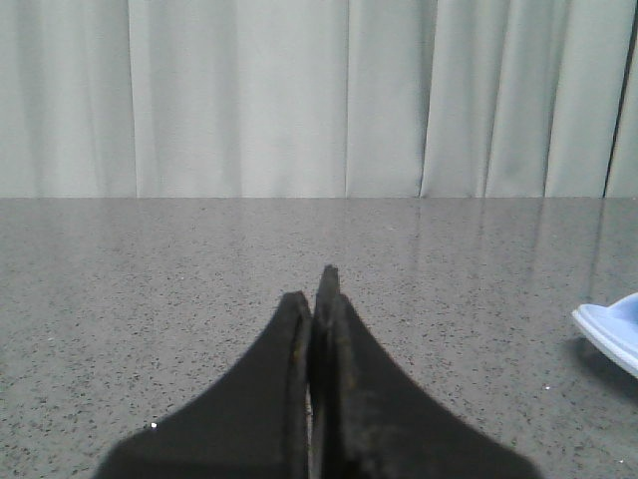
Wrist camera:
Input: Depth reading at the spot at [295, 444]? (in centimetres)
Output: Depth: 6.8 cm.
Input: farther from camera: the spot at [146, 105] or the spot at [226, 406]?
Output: That would be the spot at [146, 105].
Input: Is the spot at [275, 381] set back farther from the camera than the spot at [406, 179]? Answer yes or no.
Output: No
